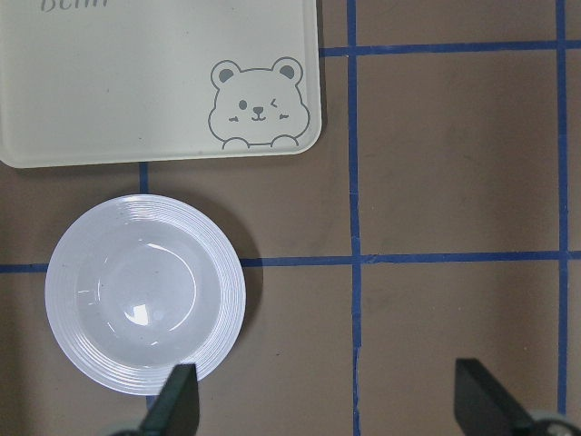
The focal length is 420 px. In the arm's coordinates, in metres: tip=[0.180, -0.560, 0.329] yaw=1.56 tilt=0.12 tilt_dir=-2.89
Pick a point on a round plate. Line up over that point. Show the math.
Round plate: at (146, 295)
Going straight down, the gripper lands at: (313, 275)
Gap right in the image ≈ -0.193 m
Gap up in the image ≈ -0.021 m
Image right, in the arm's axes = (cos(yaw), sin(yaw)) = (cos(1.56), sin(1.56)) = (0.011, 1.000)
Image up, in the arm's axes = (-sin(yaw), cos(yaw)) = (-1.000, 0.011)
Move = gap right × image right + gap up × image up = -0.193 × (0.011, 1.000) + (-0.021) × (-1.000, 0.011) = (0.019, -0.193) m
New position = tip + move = (0.180, -0.560) + (0.019, -0.193) = (0.199, -0.753) m
Length of the move = √(0.019² + (-0.193)²) = 0.194 m
Already lined up (within 0.02 m)? 0.194 ≥ 0.02, so no
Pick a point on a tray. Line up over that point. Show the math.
Tray: at (110, 81)
Going straight down, the gripper lands at: (313, 275)
Gap right in the image ≈ -0.229 m
Gap up in the image ≈ 0.226 m
Image right, in the arm's axes = (cos(yaw), sin(yaw)) = (cos(1.56), sin(1.56)) = (0.011, 1.000)
Image up, in the arm's axes = (-sin(yaw), cos(yaw)) = (-1.000, 0.011)
Move = gap right × image right + gap up × image up = -0.229 × (0.011, 1.000) + 0.226 × (-1.000, 0.011) = (-0.229, -0.227) m
New position = tip + move = (0.180, -0.560) + (-0.229, -0.227) = (-0.049, -0.787) m
Length of the move = √((-0.229)² + (-0.227)²) = 0.322 m
Already lined up (within 0.02 m)? 0.322 ≥ 0.02, so no
